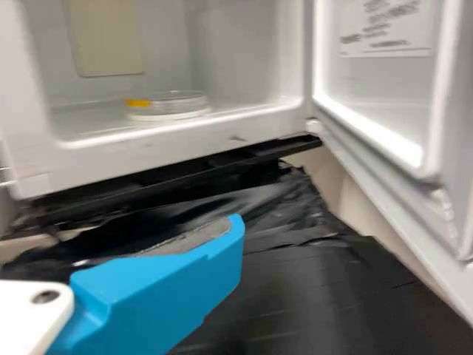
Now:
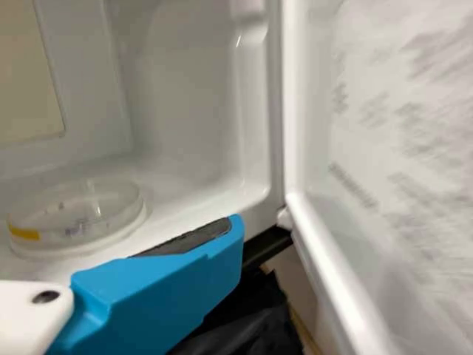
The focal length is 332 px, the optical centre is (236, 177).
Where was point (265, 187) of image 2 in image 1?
[298, 97]
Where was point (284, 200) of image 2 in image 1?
[312, 108]
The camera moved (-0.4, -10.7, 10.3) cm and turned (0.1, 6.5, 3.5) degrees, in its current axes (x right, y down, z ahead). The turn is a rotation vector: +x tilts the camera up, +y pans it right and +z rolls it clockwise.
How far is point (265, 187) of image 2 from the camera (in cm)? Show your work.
Same point in image 1: (298, 97)
Lens distortion: small
Corrected for the turn = (298, 97) rotated by (-0.1, -6.5, -3.5) degrees = (255, 96)
Disparity in y = 96 - 187 = -91 px
Pixels from centre = 96 - 177 = -81 px
Depth = (focal length * move down - pixels from centre * move ahead) / disparity = (332 * (-10.7) - (-81) * 10.3) / (-91) = (-3552.4 - (-834.3)) / (-91) = -2718.1 / (-91) = 29.9 cm
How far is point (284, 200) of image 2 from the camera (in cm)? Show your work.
Same point in image 1: (312, 108)
Lens distortion: small
Corrected for the turn = (312, 108) rotated by (-0.1, -6.5, -3.5) degrees = (269, 107)
Disparity in y = 107 - 200 = -93 px
Pixels from centre = 107 - 177 = -70 px
Depth = (focal length * move down - pixels from centre * move ahead) / disparity = (332 * (-10.7) - (-70) * 10.3) / (-93) = (-3552.4 - (-721)) / (-93) = -2831.4 / (-93) = 30.4 cm
